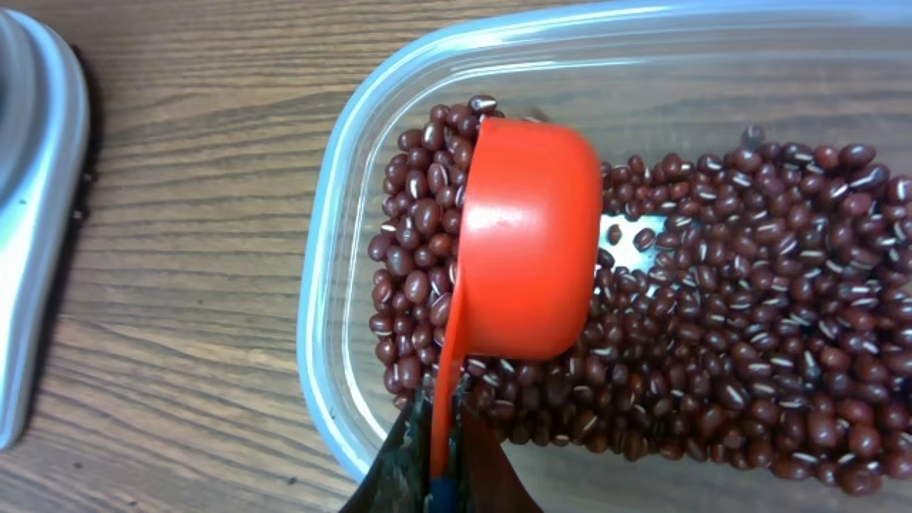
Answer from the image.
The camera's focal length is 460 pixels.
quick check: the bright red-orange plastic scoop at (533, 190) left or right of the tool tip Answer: The bright red-orange plastic scoop? right.
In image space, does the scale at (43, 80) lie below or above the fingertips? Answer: The scale at (43, 80) appears above the fingertips in the photo.
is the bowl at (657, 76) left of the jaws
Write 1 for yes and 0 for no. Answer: 0
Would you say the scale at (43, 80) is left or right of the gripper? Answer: Looks like left.
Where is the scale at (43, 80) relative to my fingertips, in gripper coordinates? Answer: You'd move 7.9 inches left, 2.2 inches up and 6.5 inches forward.
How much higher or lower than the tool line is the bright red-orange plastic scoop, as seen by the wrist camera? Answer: That's 1.7 inches up, gripper frame.
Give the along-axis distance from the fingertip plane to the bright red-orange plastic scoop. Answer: Something like 0.8 inches.
